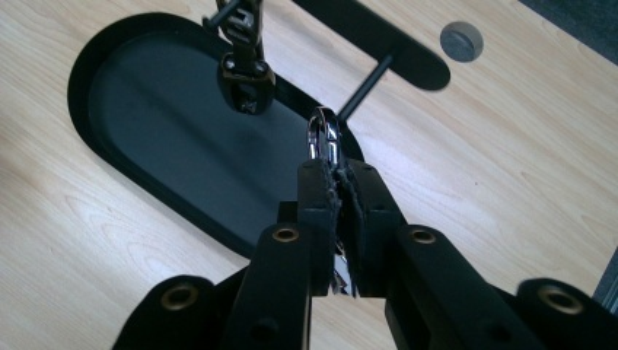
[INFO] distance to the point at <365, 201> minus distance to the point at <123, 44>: -233 mm.
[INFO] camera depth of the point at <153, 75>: 317 mm.
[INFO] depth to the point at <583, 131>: 345 mm.
